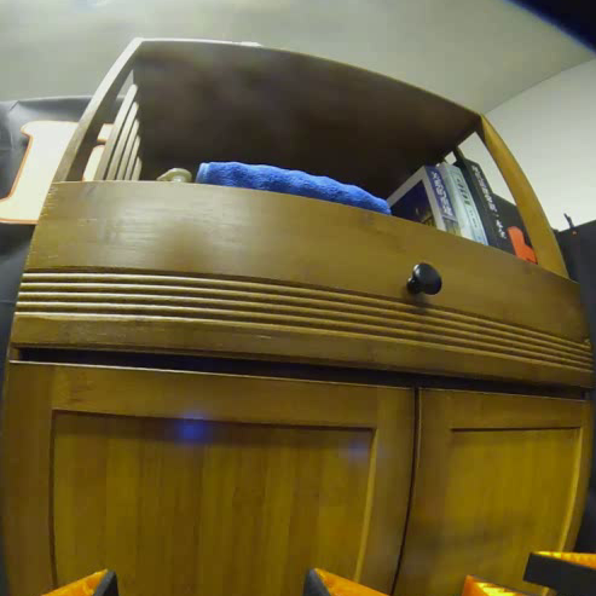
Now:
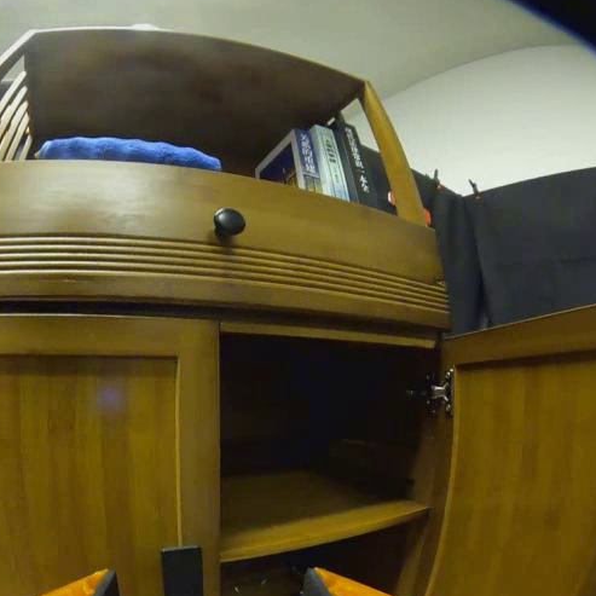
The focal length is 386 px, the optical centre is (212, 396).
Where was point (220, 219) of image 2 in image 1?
[417, 274]
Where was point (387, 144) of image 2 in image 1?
[520, 191]
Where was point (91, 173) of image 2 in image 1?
[265, 206]
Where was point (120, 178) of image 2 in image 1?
[298, 215]
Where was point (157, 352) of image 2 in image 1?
[355, 423]
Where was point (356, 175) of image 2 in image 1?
[491, 220]
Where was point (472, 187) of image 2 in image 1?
[567, 222]
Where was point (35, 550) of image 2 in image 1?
out of view
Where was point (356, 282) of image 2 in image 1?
[525, 344]
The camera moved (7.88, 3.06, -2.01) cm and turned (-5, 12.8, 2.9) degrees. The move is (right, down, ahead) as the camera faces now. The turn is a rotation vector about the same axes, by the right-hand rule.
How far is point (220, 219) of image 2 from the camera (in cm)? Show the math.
In image 1: (417, 274)
Lens distortion: too large to triangulate
Depth by eye ≈ 27.4 cm
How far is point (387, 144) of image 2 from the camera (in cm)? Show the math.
In image 1: (520, 191)
Lens distortion: too large to triangulate
Depth by eye ≈ 40.2 cm
